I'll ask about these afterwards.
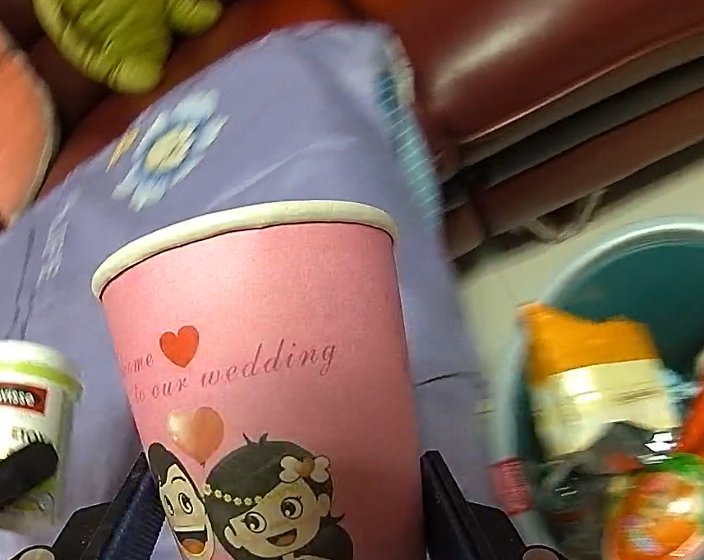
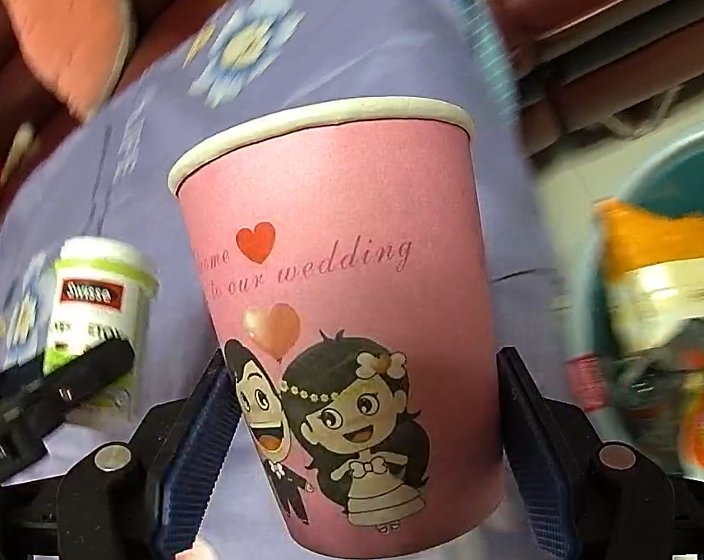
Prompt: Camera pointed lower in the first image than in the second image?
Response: No

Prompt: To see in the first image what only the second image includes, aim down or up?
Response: Down

